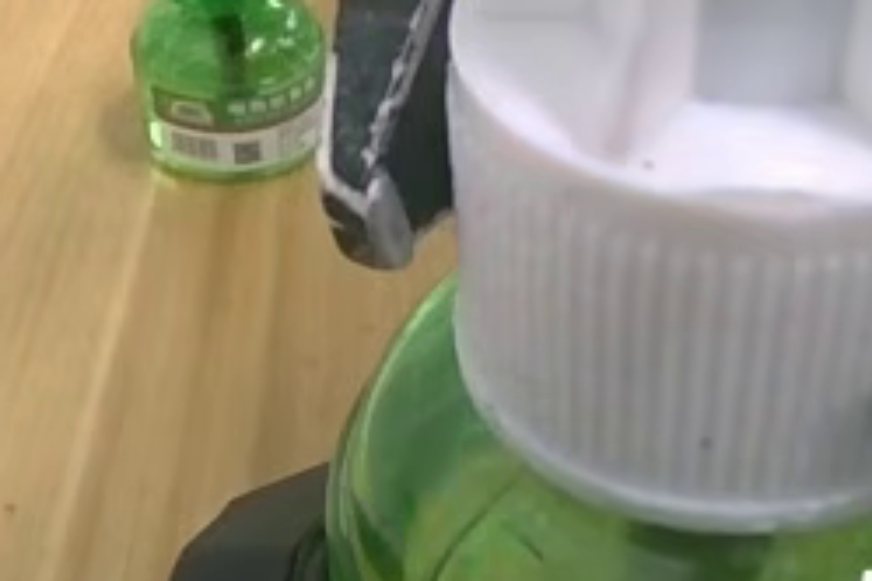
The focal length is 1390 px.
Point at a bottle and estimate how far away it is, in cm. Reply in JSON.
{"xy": [232, 61], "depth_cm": 28.3}
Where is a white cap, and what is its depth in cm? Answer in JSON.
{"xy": [754, 15], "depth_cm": 5.4}
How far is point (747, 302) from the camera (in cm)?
5.4
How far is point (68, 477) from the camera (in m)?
0.234
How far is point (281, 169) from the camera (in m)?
0.295
